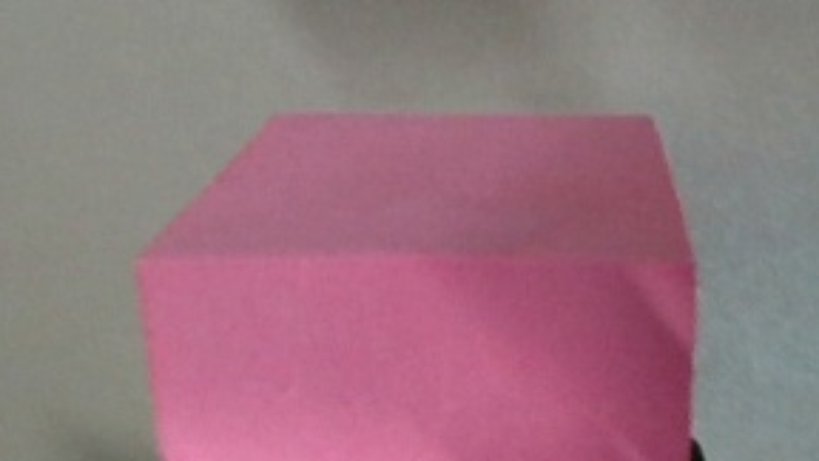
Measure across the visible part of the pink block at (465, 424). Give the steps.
Actual span ~ 5.8 cm
Opposite edges: (159, 422), (690, 427)
Span in pixels = sqrt((690 - 159)**2 + (427 - 422)**2) = 531 px
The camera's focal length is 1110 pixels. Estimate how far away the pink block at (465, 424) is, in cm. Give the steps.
Depth = focal length * actual span / span in pixels = 1110 * 5.8 / 531 = 12.1 cm
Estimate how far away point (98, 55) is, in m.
0.268
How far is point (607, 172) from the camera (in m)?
0.147
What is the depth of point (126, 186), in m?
0.277
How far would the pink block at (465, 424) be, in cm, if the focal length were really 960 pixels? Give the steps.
Depth = focal length * actual span / span in pixels = 960 * 5.8 / 531 = 10.5 cm
